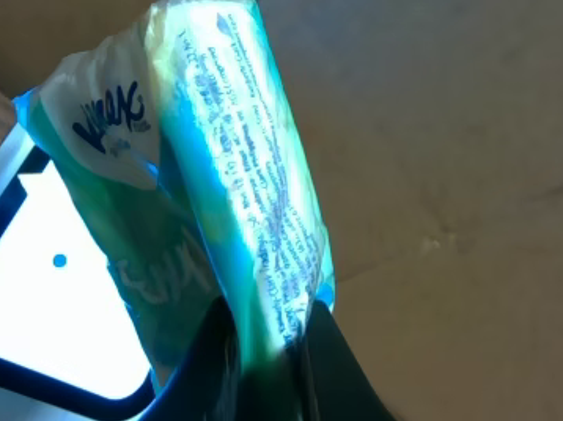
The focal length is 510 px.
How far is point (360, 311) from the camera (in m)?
0.29
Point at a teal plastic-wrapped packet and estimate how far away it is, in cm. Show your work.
Pixel: (158, 115)
Edges: (121, 32), (289, 344)
Apparent size = sqrt((289 - 121)^2 + (344 - 32)^2) = 354 px
Real size: about 5.4 cm
Distance from the camera = focal length * real size / apparent size = 510 * 5.4 / 354 = 7.8 cm
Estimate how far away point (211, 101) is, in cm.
7.7
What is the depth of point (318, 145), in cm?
22.9
